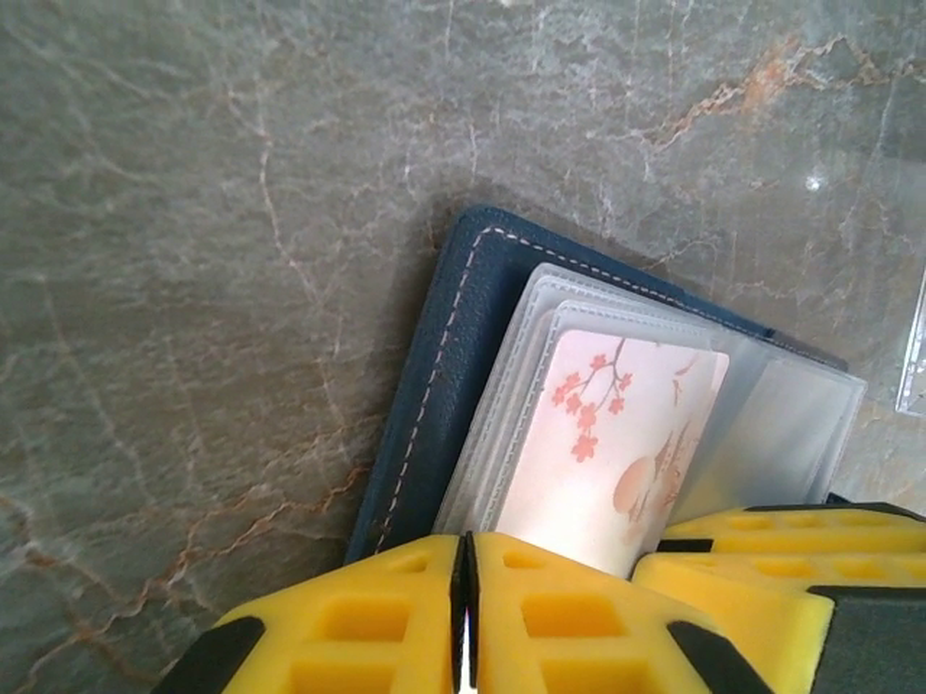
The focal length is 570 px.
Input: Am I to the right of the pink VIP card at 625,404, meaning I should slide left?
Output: No.
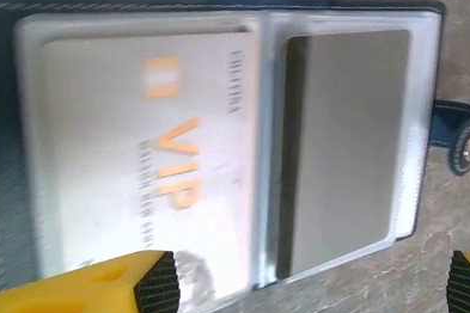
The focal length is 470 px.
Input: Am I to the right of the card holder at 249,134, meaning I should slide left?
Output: Yes.
